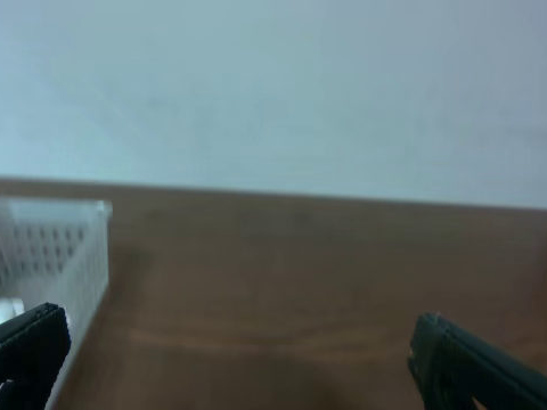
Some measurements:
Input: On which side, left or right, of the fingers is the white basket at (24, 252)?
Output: Left.
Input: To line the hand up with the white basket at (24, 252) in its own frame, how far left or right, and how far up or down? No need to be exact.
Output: Left by 0.23 m, down by 0.14 m.
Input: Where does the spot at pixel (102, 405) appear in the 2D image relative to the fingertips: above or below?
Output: Below.
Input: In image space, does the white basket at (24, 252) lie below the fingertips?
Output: No.
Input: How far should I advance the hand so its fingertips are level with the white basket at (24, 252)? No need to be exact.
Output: About 0.26 m.
